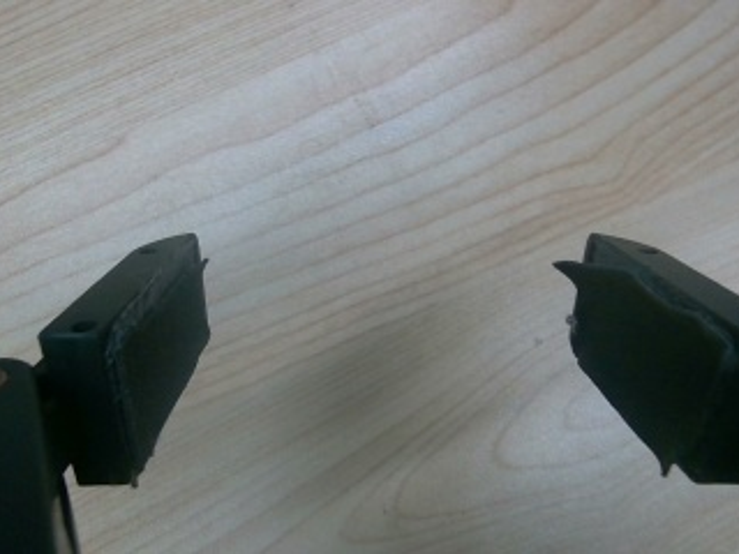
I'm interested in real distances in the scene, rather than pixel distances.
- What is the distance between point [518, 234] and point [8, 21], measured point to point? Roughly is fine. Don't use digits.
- One hundred seventy-three millimetres.
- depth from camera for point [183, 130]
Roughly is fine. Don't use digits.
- One hundred fifty millimetres.
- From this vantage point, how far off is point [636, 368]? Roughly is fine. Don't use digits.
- Eighty-eight millimetres.
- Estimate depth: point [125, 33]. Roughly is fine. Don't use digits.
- One hundred fifty-five millimetres.
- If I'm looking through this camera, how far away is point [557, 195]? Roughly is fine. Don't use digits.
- One hundred forty-eight millimetres.
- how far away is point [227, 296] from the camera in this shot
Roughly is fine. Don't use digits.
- One hundred forty-two millimetres.
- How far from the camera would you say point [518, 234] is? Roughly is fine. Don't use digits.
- One hundred forty-six millimetres.
